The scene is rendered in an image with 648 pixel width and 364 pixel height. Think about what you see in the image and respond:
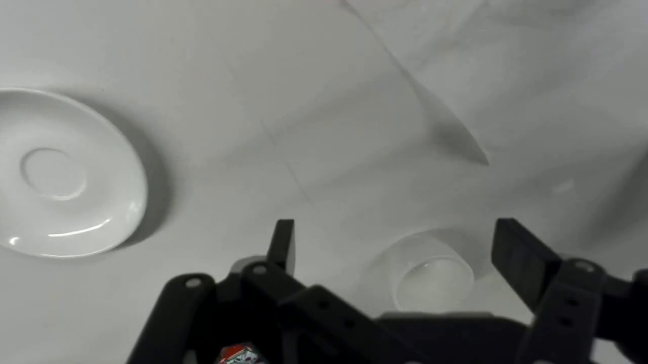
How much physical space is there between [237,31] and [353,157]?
0.12 m

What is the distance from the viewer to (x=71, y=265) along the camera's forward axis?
11.49 inches

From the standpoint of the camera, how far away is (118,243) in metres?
0.26

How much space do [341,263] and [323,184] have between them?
0.271ft

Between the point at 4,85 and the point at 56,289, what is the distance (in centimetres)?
16.8

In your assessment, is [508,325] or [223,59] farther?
[223,59]

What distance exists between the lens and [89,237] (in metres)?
0.27

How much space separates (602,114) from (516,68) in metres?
0.09

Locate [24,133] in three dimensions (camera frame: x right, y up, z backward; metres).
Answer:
(-0.188, 0.032, -0.232)

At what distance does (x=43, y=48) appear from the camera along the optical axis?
0.709 feet

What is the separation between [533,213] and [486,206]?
0.05m

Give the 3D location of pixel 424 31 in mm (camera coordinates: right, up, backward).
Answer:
(63, 97, -237)

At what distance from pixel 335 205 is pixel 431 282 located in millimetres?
116

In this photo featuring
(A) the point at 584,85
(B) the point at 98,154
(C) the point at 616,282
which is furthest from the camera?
(A) the point at 584,85

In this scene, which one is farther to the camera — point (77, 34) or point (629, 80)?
point (629, 80)

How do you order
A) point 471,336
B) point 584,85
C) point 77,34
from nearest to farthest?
point 471,336 → point 77,34 → point 584,85

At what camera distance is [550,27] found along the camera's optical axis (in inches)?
9.65

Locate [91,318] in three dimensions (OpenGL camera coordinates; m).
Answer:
(-0.203, -0.117, -0.322)

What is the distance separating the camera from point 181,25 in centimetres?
21.9

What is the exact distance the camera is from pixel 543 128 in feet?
0.93

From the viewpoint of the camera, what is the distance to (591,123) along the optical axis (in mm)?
285

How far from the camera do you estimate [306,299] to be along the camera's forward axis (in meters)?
0.09

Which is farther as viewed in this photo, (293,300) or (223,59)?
(223,59)
